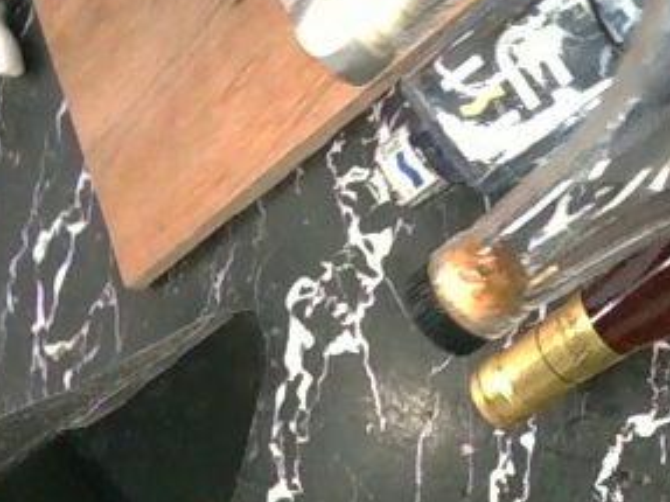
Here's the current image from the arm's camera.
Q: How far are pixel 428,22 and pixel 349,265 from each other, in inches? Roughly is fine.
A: ~9 inches
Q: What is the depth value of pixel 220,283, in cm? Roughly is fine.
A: Estimated at 57 centimeters.
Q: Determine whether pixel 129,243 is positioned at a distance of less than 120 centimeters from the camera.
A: Yes.
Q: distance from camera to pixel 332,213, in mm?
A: It's about 524 millimeters away.
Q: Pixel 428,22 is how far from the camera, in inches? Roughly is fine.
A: Roughly 12 inches.
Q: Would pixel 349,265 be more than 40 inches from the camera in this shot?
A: No.
